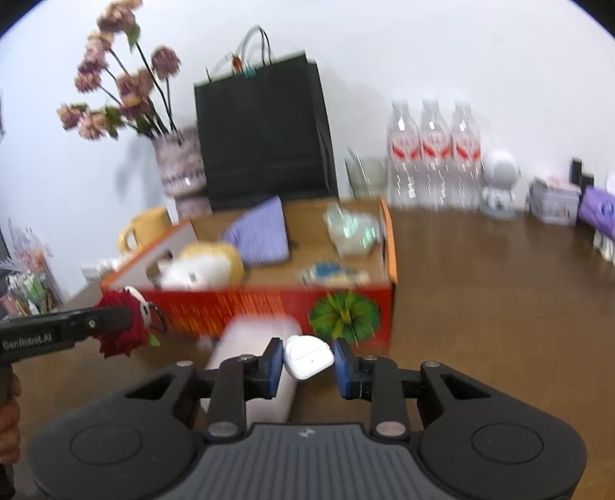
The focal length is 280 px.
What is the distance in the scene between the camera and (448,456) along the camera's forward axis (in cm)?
4.4

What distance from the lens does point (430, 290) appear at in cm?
31.0

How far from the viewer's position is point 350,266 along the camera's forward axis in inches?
14.93

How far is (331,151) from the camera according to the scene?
1.823 feet

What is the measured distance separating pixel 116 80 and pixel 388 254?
59.3cm

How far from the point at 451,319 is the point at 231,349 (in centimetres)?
21.0

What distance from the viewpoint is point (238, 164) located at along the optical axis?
523 mm

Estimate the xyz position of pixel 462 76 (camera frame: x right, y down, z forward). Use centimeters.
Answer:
(31.0, -40.7, 40.6)

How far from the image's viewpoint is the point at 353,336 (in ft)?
0.781

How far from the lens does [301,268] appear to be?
0.397 meters

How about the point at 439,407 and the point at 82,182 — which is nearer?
the point at 439,407

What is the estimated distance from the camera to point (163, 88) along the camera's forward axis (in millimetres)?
539

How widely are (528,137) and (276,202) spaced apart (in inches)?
21.76

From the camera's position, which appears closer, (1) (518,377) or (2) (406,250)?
(1) (518,377)

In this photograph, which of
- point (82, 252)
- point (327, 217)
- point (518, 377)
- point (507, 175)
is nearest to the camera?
point (518, 377)

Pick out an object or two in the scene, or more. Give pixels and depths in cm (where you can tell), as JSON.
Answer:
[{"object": "box", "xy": [238, 308], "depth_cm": 24.5}, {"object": "white robot figurine", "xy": [497, 185], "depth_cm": 45.3}, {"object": "small white case", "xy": [308, 356]}]

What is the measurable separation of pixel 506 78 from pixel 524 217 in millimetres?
302

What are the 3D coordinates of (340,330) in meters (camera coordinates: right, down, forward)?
(0.027, 0.044, 0.237)
